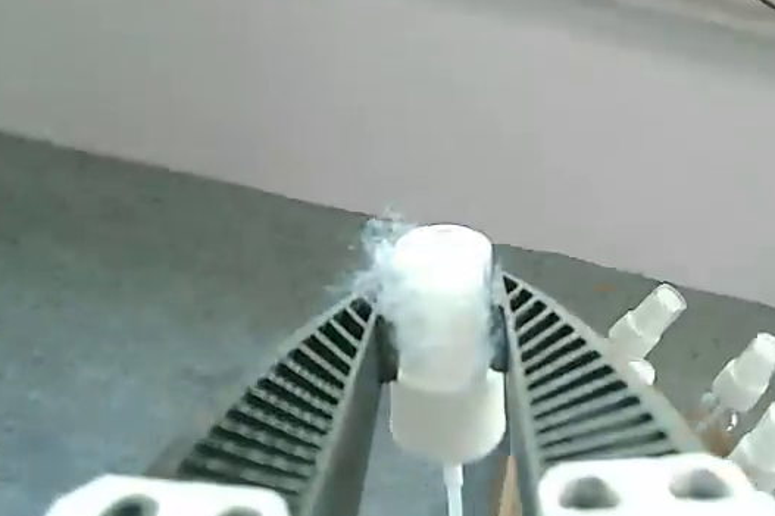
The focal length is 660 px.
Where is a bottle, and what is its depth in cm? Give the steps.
Pixel: (743, 381)
Endpoints: (715, 377), (757, 402)
Size in pixels = √((757 − 715)² + (402 − 377)²) = 49 px
Real size ≈ 2.5 cm
Distance = focal length × real size / size in pixels = 660 × 2.5 / 49 = 33.7 cm
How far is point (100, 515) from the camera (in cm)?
7.2
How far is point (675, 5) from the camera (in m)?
0.433
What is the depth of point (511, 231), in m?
0.587
